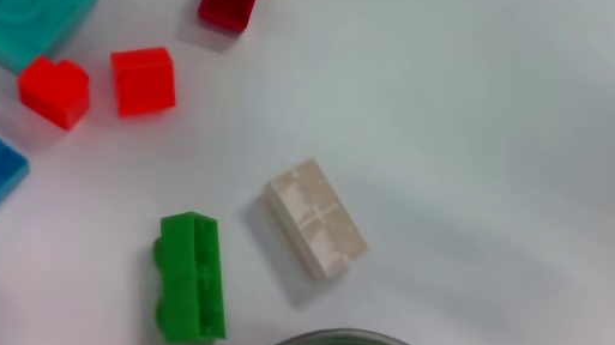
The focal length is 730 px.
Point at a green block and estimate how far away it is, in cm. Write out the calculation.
Location: (186, 249)
Edges: (183, 214), (191, 342)
Size in the image = √((191 − 183)² + (342 − 214)²) = 128 px
Physical size ≈ 3.3 cm
Distance = focal length × physical size ÷ size in the image = 730 × 3.3 ÷ 128 = 18.8 cm
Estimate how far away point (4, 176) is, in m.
0.19
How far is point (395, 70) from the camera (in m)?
0.25
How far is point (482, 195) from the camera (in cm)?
23.8
